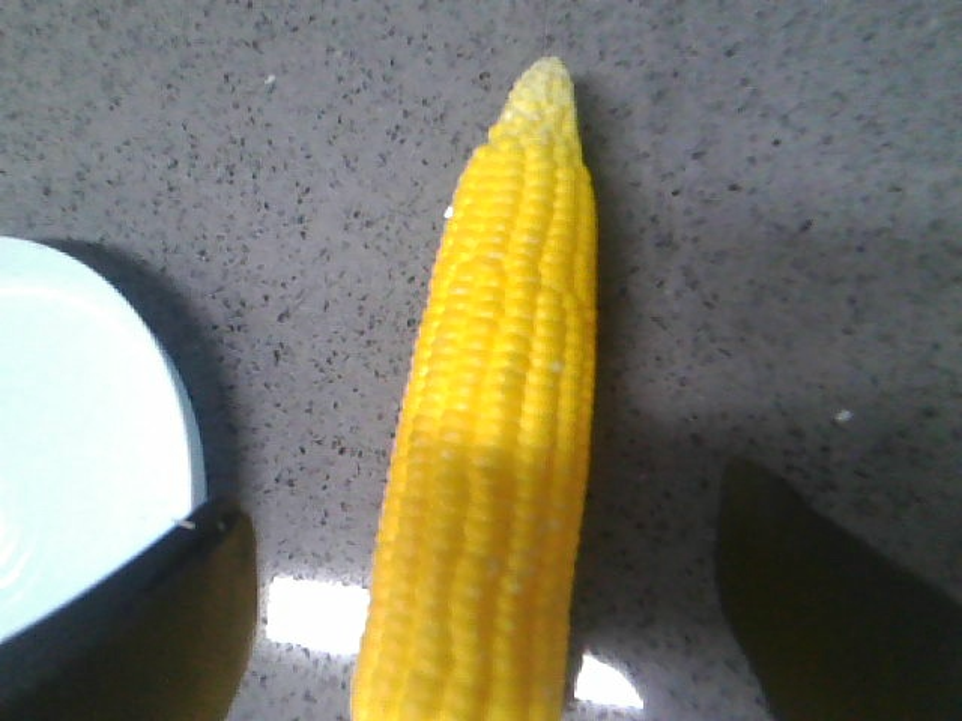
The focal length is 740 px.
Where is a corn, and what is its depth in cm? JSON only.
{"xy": [466, 634], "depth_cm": 15.6}
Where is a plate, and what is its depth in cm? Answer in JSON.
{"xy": [101, 458], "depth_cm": 23.8}
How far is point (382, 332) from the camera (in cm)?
22.9
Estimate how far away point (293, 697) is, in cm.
21.3
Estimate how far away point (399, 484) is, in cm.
17.4
